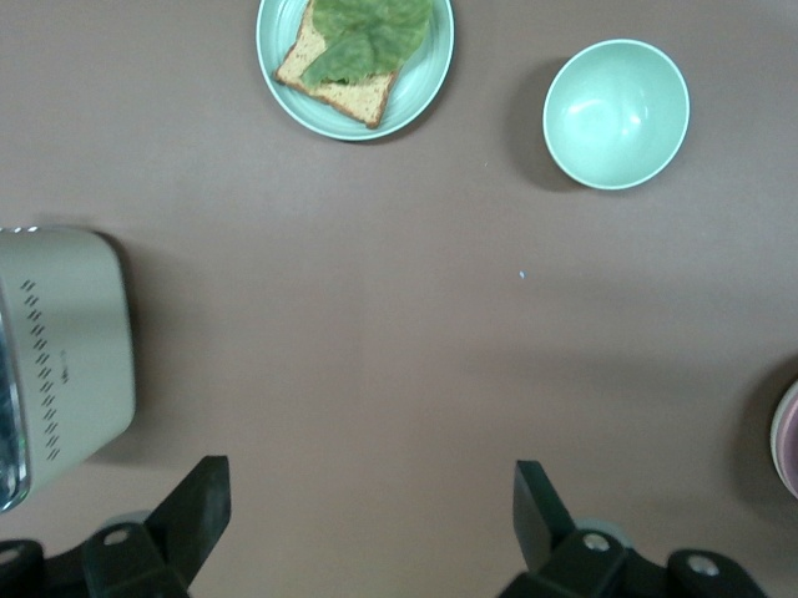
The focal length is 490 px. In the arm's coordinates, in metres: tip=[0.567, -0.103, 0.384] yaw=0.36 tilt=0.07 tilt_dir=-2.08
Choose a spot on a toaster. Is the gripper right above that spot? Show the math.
Toaster: pixel (62, 350)
Where the gripper would land: (413, 313)
Gap right in the image ≈ -0.326 m
Gap up in the image ≈ -0.013 m
Image right, in the arm's axes = (cos(yaw), sin(yaw)) = (cos(0.36), sin(0.36)) = (0.936, 0.352)
Image up, in the arm's axes = (-sin(yaw), cos(yaw)) = (-0.352, 0.936)
Move = gap right · image right + gap up · image up = -0.326 · (0.936, 0.352) + (-0.013) · (-0.352, 0.936) = (-0.301, -0.127) m
New position = tip + move = (0.567, -0.103) + (-0.301, -0.127) = (0.266, -0.230) m
Distance to move = √((-0.301)² + (-0.127)²) = 0.327 m
Lined up (within 0.02 m)? 0.327 ≥ 0.02, so no
